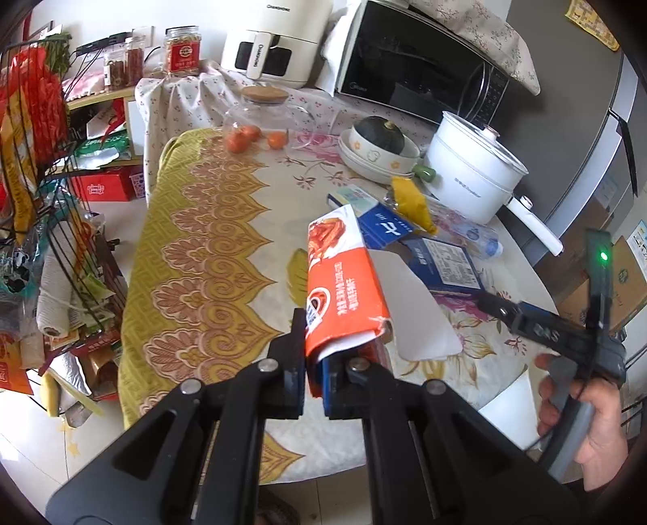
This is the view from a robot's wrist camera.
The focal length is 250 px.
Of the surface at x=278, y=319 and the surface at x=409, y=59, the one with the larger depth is the surface at x=409, y=59.
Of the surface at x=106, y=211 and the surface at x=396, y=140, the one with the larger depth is the surface at x=106, y=211.
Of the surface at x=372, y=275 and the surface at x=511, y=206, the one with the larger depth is the surface at x=511, y=206.
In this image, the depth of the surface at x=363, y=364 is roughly 7.8 cm.
